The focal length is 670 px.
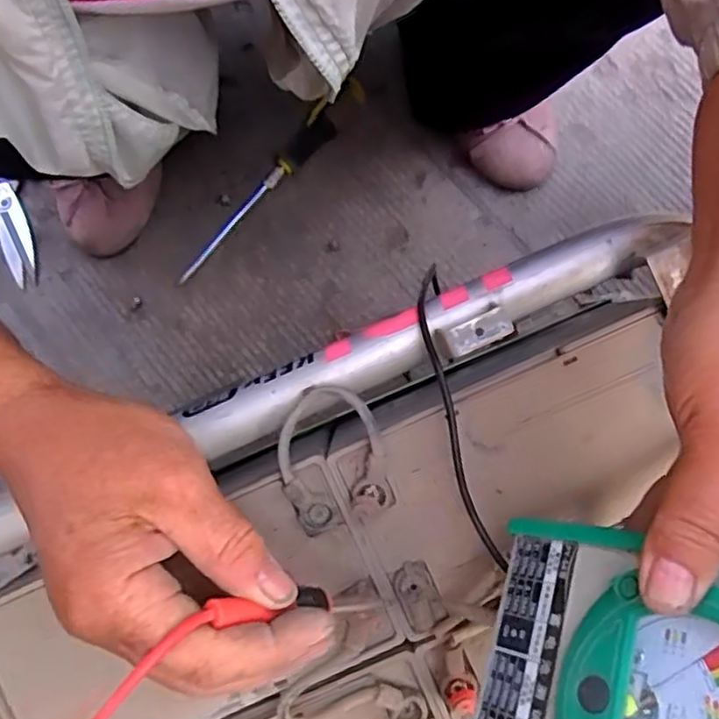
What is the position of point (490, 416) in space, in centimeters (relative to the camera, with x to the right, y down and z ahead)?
(6.4, 2.7, 32.4)

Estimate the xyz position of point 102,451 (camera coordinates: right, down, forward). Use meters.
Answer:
(-0.090, 0.032, 0.234)

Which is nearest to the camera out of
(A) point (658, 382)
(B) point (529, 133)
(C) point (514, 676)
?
(C) point (514, 676)

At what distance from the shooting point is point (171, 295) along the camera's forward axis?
63.2 cm

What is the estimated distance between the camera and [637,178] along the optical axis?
63.2 centimetres

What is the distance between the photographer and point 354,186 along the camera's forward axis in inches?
25.68

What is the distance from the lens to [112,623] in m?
0.217

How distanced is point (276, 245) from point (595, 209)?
306mm

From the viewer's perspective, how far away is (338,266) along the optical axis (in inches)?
24.88

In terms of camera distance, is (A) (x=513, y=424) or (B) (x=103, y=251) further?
(B) (x=103, y=251)

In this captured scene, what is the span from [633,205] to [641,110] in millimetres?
101

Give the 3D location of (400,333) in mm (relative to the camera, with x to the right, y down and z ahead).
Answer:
(20, -13, 330)

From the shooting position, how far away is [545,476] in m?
0.319

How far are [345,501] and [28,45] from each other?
0.243m

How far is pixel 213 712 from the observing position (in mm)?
324

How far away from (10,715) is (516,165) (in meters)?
0.556

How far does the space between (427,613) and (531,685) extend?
0.295 ft

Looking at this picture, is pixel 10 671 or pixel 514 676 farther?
pixel 10 671

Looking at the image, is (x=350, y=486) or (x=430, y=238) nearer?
(x=350, y=486)

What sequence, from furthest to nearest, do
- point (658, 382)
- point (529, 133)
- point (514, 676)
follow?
point (529, 133) → point (658, 382) → point (514, 676)

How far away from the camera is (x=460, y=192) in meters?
0.639

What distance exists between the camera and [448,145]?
0.648 m

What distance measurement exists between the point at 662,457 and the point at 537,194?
0.388 meters
